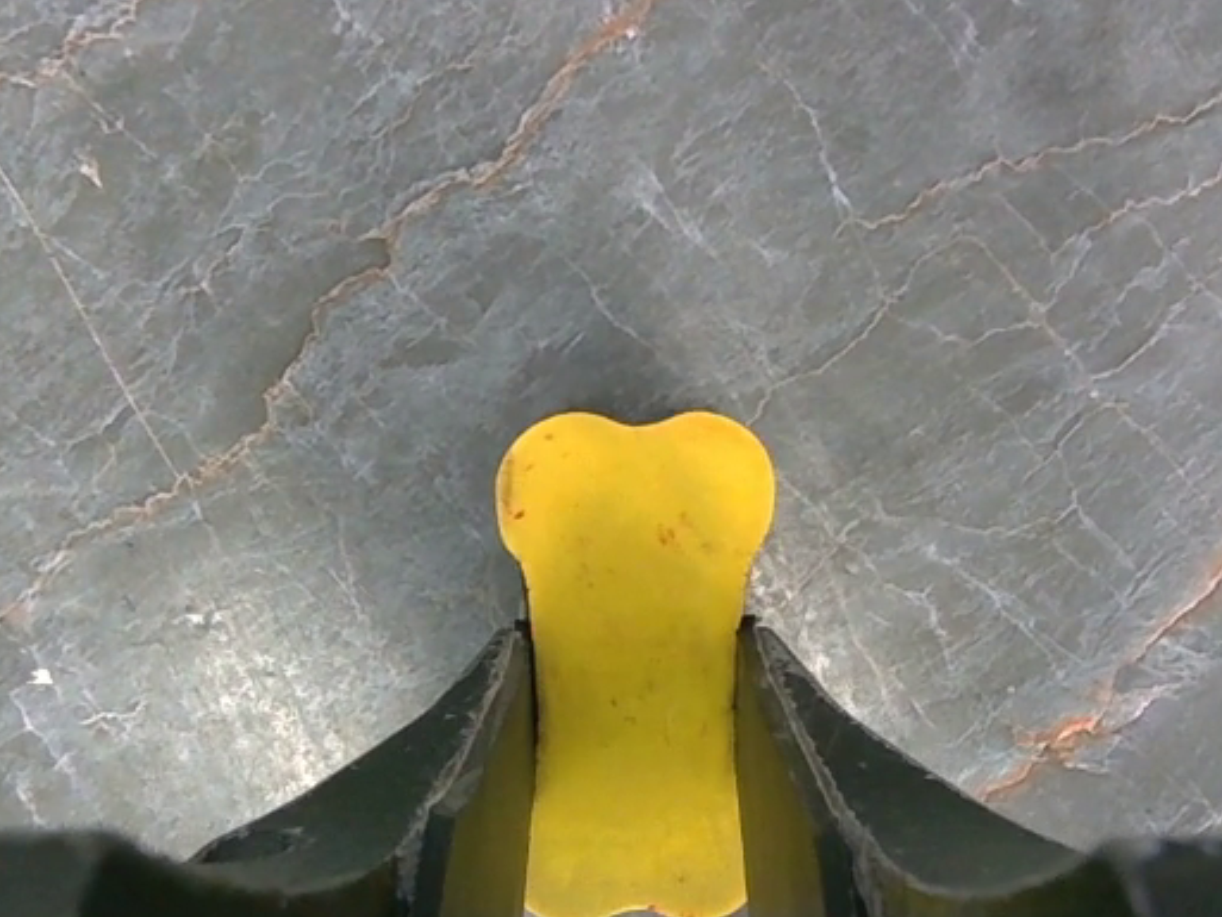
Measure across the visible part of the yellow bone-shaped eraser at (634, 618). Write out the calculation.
Real span ≈ 6.7 cm
Edges: (634, 427), (634, 908)
Apparent span = 908 - 427 = 481 px
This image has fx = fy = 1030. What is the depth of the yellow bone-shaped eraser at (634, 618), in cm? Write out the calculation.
Depth = focal length × real span / apparent span = 1030 × 6.7 / 481 = 14.3 cm
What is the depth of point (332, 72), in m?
0.149
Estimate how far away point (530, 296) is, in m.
0.153
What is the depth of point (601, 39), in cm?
15.1
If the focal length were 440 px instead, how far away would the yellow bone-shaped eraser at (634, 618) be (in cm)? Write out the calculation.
Depth = focal length × real span / apparent span = 440 × 6.7 / 481 = 6.1 cm
